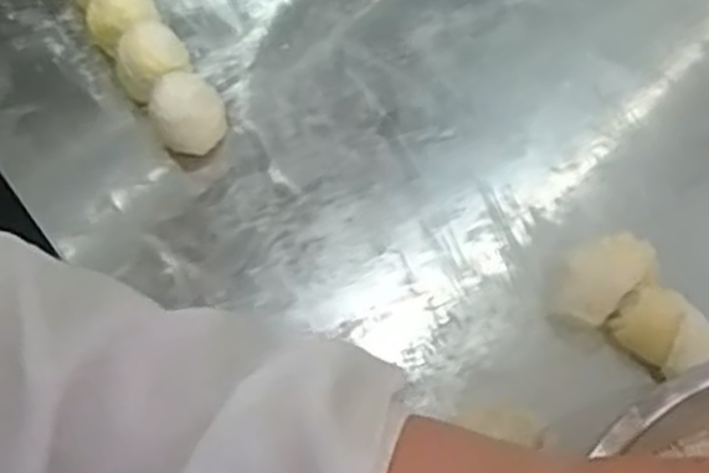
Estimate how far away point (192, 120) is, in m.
0.553
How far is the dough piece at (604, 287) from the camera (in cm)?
51.0
